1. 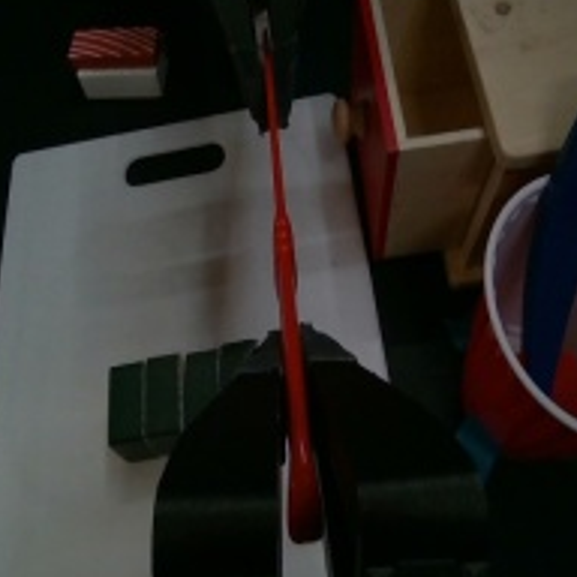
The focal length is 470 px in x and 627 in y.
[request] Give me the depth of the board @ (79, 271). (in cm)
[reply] 33.6 cm, roughly.
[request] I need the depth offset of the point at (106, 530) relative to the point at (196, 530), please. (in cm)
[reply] The point at (106, 530) is farther by 20.9 cm.
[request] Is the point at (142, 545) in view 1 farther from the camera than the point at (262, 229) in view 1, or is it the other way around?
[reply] It would be the point at (262, 229) in view 1.
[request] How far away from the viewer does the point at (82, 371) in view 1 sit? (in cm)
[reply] Depth: 31.2 cm.
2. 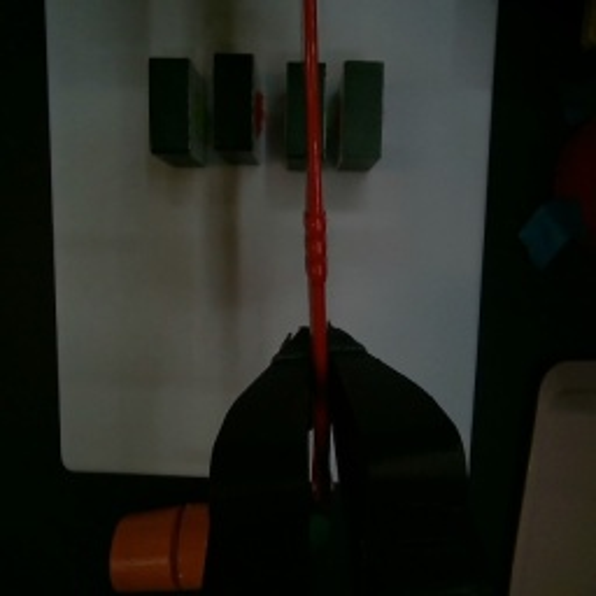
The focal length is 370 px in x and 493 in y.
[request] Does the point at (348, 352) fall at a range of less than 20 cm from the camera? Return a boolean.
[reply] True
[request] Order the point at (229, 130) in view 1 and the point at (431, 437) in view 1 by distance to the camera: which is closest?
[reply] The nearer one is the point at (431, 437) in view 1.
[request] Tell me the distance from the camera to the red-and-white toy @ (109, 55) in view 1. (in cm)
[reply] It's roughly 36.7 cm from the lens.
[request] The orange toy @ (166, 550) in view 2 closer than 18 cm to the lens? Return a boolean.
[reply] False
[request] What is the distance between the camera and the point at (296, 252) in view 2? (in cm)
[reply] Looks like 23.8 cm.
